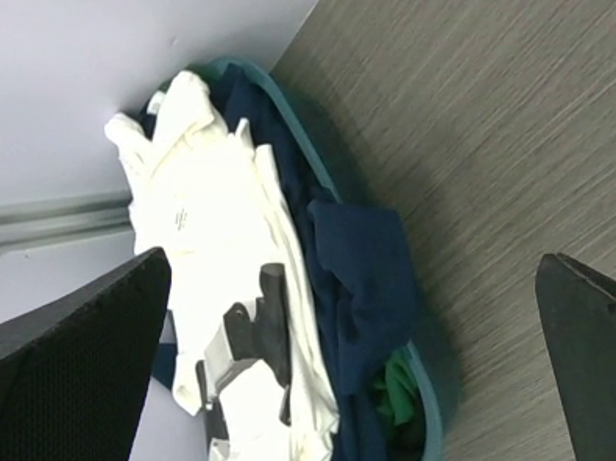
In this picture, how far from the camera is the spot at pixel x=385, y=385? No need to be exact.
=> 16 inches
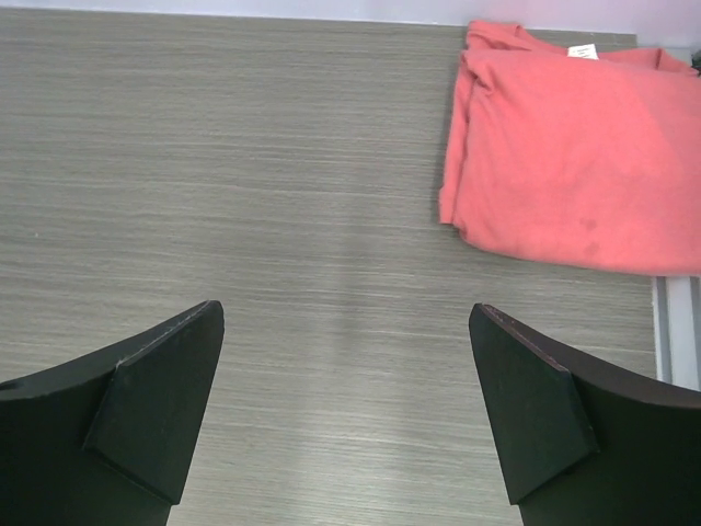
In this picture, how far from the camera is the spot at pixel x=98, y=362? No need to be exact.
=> 4 inches
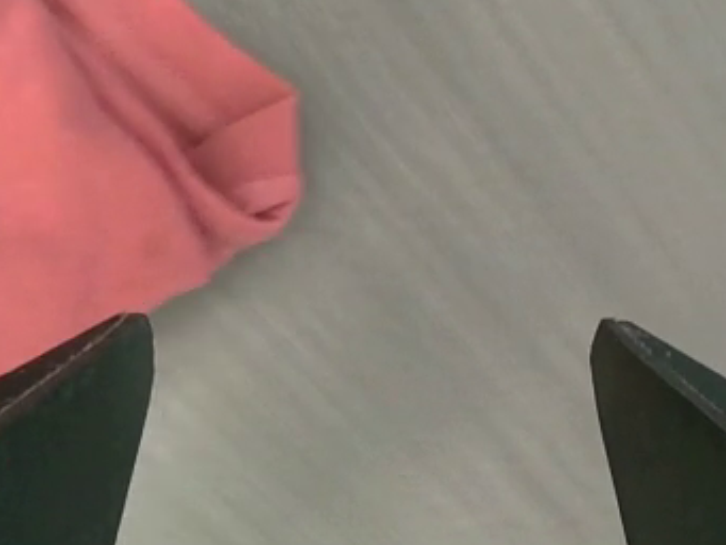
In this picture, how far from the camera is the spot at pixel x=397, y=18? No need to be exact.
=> 11 inches
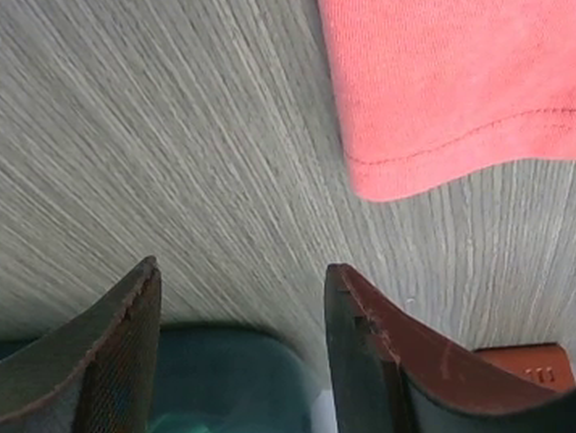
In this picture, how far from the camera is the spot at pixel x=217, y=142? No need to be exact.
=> 8 inches
